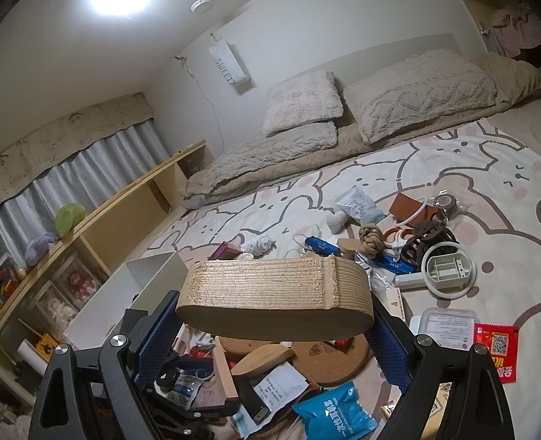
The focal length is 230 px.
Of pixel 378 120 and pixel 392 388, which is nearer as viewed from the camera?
pixel 392 388

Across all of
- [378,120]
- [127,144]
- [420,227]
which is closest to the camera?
[420,227]

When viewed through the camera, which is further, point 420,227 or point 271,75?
point 271,75

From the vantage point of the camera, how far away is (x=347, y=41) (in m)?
0.865

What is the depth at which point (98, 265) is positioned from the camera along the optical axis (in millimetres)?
707

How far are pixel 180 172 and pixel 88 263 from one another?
711 millimetres

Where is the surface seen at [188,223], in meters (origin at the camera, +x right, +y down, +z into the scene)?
(-0.374, 0.015, 0.997)

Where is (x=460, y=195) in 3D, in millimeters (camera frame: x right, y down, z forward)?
(363, -53, 323)

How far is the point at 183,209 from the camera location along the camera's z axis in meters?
1.226

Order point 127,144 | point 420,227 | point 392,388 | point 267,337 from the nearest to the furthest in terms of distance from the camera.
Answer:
1. point 267,337
2. point 392,388
3. point 420,227
4. point 127,144

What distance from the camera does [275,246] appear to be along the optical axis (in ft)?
1.694

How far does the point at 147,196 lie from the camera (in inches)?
49.06

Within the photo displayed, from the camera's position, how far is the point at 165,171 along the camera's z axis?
1.234 metres

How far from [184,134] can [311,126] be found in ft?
3.208

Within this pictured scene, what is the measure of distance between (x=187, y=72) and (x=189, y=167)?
68.7 centimetres

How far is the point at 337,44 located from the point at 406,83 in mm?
483

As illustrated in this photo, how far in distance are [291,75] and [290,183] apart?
2.309 feet

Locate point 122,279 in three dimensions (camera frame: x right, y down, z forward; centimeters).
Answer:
(-43.9, 17.1, 55.6)

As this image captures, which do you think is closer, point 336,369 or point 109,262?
point 336,369

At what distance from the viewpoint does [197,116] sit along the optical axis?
1358 millimetres

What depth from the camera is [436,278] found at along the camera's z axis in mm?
220

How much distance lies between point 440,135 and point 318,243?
0.579 m

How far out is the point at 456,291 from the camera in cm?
19.8
